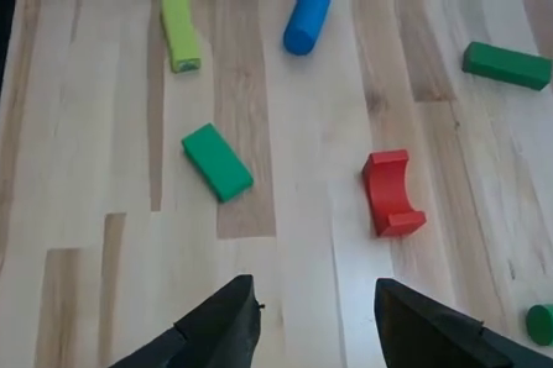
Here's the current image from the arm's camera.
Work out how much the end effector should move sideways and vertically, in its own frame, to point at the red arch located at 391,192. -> 0.08 m right, then 0.03 m down
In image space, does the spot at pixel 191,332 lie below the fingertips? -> yes
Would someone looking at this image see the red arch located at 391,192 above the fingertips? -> yes
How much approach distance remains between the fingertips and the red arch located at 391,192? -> 0.21 m
